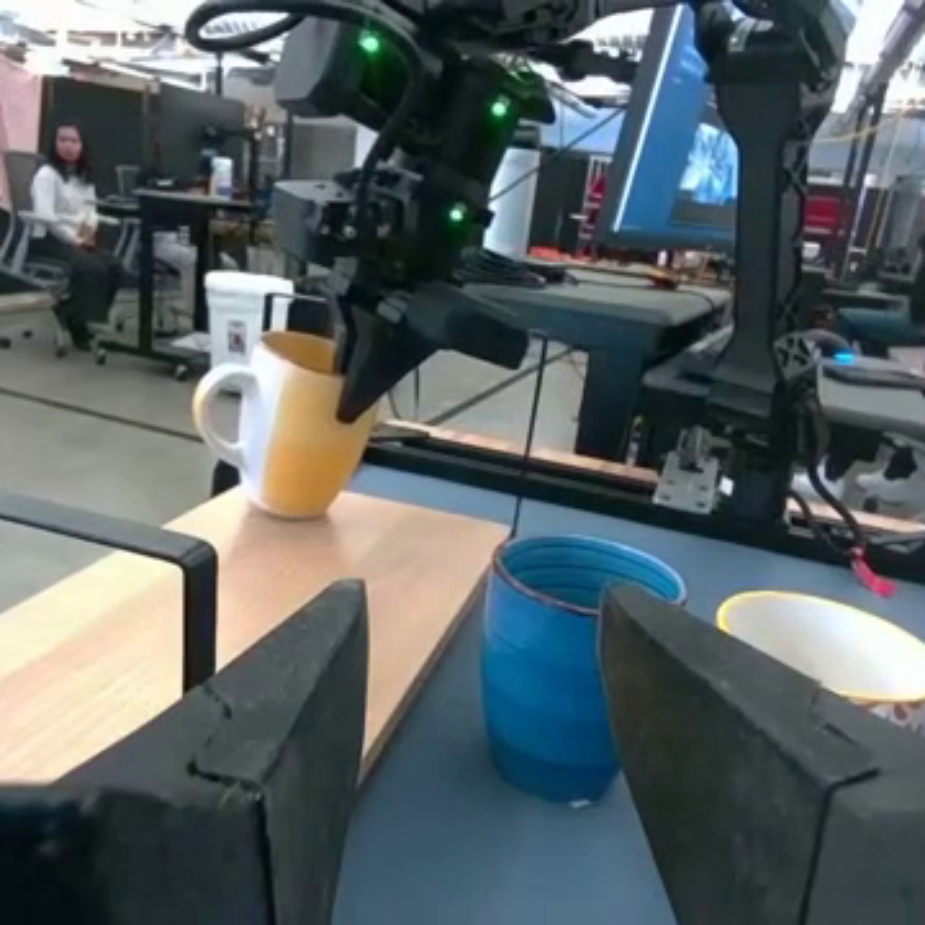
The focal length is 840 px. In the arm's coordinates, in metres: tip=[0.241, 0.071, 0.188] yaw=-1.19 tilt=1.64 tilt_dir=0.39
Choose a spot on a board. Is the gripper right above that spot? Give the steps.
Board: pixel (350, 556)
Where the gripper would land: below the picture
Error right in the picture ≈ -0.031 m
Error up in the picture ≈ 0.363 m
Picture right, in the arm's axes = (cos(yaw), sin(yaw)) = (cos(-1.19), sin(-1.19)) = (0.372, -0.928)
Picture up, in the arm's axes = (-sin(yaw), cos(yaw)) = (0.928, 0.372)
Move = error right * picture right + error up * picture up = -0.031 * (0.372, -0.928) + 0.363 * (0.928, 0.372) = (0.325, 0.164) m
Goal = tip + move = (0.241, 0.071) + (0.325, 0.164) = (0.566, 0.235) m
Distance to move = sqrt(0.325^2 + 0.164^2) = 0.364 m
Lined up (within 0.02 m)? 0.364 >= 0.02, so no
